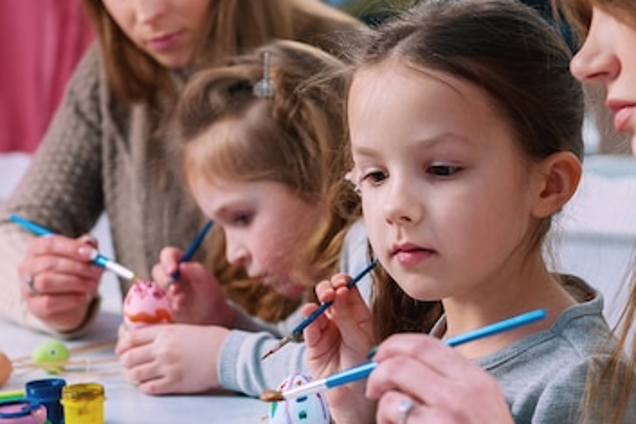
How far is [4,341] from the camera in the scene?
6.36ft

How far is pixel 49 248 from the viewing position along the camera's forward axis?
2000mm

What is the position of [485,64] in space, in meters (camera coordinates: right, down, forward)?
(0.16, -0.14, 1.31)

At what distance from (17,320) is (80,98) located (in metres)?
0.51

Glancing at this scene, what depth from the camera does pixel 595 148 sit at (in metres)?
2.55

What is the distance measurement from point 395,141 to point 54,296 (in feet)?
2.67

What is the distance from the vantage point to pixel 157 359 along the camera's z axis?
1.65 meters

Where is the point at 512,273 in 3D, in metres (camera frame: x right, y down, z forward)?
(0.19, 0.06, 1.35)

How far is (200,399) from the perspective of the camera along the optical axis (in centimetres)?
161

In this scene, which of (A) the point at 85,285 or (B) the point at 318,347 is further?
(A) the point at 85,285

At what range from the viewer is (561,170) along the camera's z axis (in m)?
1.34

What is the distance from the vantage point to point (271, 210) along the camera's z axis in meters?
1.86

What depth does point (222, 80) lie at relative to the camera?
1961mm

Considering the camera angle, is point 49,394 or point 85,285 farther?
point 85,285

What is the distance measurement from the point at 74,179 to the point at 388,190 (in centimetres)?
120

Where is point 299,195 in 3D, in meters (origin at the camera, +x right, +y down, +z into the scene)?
(-0.02, -0.02, 1.87)

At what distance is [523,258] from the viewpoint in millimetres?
1359

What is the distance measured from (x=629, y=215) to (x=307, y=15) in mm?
621

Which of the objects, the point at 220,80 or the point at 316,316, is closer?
the point at 316,316

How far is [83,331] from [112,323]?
0.35ft

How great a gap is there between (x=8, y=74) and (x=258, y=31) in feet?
5.48
